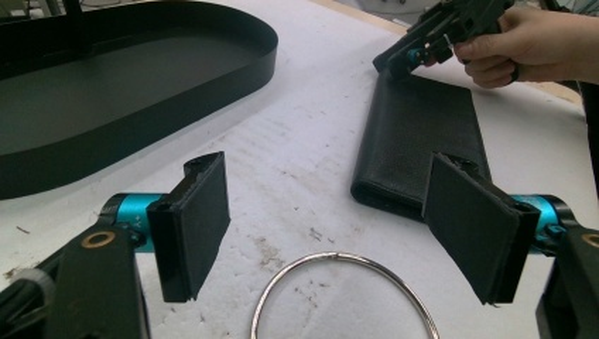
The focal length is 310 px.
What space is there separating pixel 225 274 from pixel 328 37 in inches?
13.56

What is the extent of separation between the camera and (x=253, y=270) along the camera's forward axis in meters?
0.156

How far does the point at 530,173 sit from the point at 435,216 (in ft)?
0.714

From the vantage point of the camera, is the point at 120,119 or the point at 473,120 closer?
the point at 120,119

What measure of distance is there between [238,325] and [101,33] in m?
0.295

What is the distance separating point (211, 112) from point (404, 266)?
0.178m

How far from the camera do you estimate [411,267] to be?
17.2cm

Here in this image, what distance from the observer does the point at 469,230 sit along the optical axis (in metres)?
0.084

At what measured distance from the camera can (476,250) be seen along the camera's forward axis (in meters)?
0.081

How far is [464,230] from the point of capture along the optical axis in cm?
8.6

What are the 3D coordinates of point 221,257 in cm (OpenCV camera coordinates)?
(-4.0, 4.7, 15.8)

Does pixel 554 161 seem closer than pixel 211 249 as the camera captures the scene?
No

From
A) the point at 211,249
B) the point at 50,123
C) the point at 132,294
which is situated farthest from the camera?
the point at 50,123

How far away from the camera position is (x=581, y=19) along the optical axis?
281mm

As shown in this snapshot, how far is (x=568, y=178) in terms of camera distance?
0.854 feet

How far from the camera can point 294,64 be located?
330mm

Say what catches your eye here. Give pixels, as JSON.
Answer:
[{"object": "ring", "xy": [342, 290]}]

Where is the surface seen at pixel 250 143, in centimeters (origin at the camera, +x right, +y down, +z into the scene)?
(-3.5, -1.8, 22.6)
